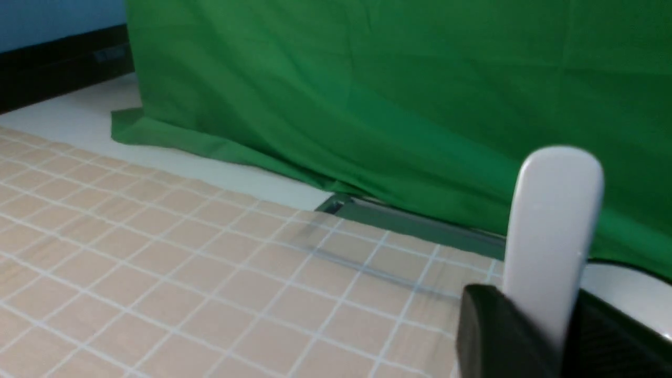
* **the point at (247, 276) depth:** 39.7 cm
* **camera proximity the point at (146, 210) vs the point at (591, 60):** the point at (591, 60)
* **the point at (183, 205) vs the point at (431, 27) farther:** the point at (183, 205)
* **range to the point at (546, 240):** 10.4 cm
* **the point at (437, 70) depth estimate:** 41.6 cm
* **est. distance the point at (183, 205) to the point at (546, 240):** 44.0 cm
